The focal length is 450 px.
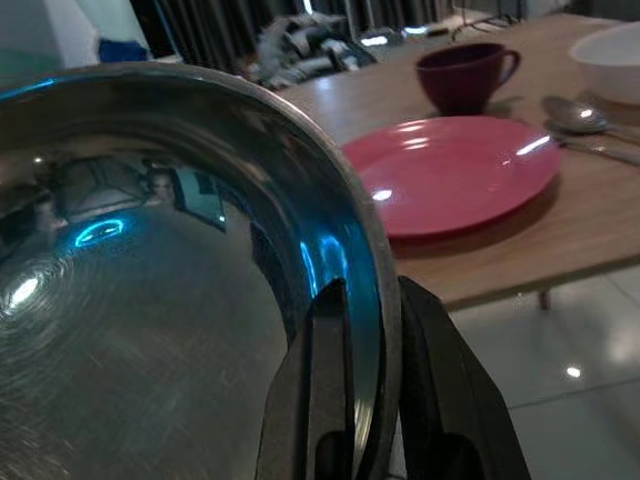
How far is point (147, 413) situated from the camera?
12.5 centimetres

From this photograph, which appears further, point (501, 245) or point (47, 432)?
point (501, 245)

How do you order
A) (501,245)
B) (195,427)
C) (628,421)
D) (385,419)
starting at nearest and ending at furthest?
(385,419)
(195,427)
(501,245)
(628,421)

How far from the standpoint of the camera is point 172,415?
0.406 ft

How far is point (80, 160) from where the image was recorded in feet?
0.475

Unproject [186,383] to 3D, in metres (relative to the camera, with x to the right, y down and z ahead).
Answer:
(-0.038, 0.041, 0.128)

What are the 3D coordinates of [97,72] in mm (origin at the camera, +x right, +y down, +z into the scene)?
(-62, -46, 124)

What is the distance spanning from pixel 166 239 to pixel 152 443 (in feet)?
0.203

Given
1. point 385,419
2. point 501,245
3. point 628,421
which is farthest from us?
point 628,421

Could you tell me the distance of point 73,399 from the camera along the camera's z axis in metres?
0.132

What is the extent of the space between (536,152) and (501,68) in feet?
0.539

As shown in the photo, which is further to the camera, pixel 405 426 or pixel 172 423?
pixel 172 423

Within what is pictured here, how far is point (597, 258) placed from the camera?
0.273m

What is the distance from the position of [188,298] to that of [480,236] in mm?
230

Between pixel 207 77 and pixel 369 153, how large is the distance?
347 millimetres

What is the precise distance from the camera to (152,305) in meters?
0.141

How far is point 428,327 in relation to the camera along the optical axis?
0.081 metres

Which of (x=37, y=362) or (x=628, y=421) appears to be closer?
(x=37, y=362)

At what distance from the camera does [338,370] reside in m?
0.075

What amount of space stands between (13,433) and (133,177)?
8.1 cm

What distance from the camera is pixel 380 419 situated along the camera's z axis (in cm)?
7.7

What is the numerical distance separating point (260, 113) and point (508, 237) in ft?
0.798

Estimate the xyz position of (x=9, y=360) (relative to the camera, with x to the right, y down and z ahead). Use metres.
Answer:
(-0.094, 0.036, 0.136)
